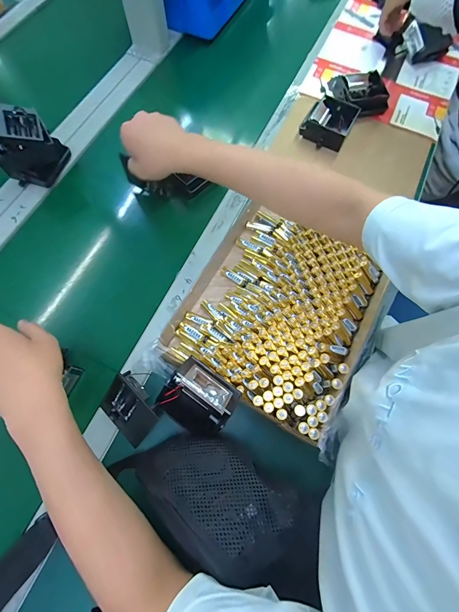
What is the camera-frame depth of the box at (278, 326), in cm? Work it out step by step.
Opposite edges: (350, 246), (254, 409)
True span across the line of sight: about 29.6 cm
Span in pixels = sqrt((350 - 254)^2 + (409 - 246)^2) = 189 px
Focal length: about 290 px
Distance from the camera = focal length * true span / span in pixels = 290 * 29.6 / 189 = 45.4 cm
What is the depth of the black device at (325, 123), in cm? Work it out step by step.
Opposite edges: (345, 102), (318, 148)
True span across the line of sight: about 10.9 cm
Span in pixels = sqrt((345 - 318)^2 + (148 - 102)^2) = 53 px
Distance from the camera = focal length * true span / span in pixels = 290 * 10.9 / 53 = 59.6 cm
